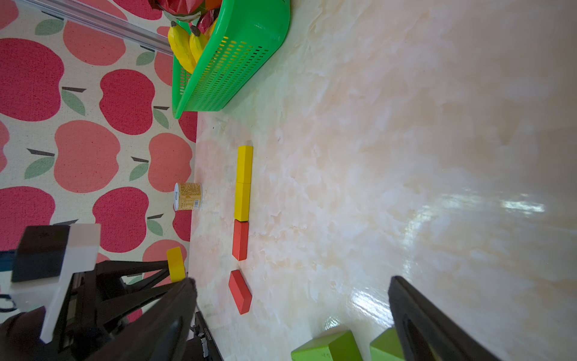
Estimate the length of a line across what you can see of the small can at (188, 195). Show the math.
True size: about 7.2 cm
Opposite edges: (188, 183), (188, 209)
Size in pixels = 209 - 183 = 26 px
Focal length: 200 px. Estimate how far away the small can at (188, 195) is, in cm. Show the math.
Depth = focal length * true size / size in pixels = 200 * 7.2 / 26 = 55.4 cm
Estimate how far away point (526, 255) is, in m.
0.103
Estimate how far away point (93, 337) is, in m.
0.184
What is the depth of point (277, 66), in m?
0.298
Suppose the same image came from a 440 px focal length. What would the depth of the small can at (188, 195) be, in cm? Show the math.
Depth = focal length * true size / size in pixels = 440 * 7.2 / 26 = 121.8 cm
